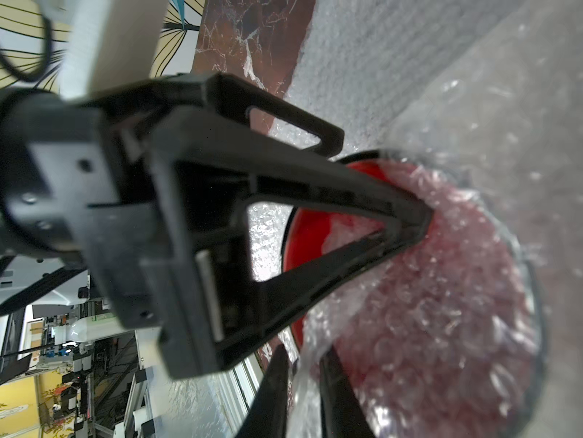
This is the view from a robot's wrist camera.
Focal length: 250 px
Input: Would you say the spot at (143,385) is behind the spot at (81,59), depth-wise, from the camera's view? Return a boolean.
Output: True
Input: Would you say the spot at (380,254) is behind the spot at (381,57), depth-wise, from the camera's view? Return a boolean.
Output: False
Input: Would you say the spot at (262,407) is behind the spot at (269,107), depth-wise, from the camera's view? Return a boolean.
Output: False
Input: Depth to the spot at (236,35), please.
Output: It's 0.346 metres away.
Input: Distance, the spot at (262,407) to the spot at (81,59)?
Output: It comes to 0.100 metres.
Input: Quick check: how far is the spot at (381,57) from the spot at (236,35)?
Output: I get 0.260 metres.
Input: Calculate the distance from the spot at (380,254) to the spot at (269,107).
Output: 0.105 metres or so.
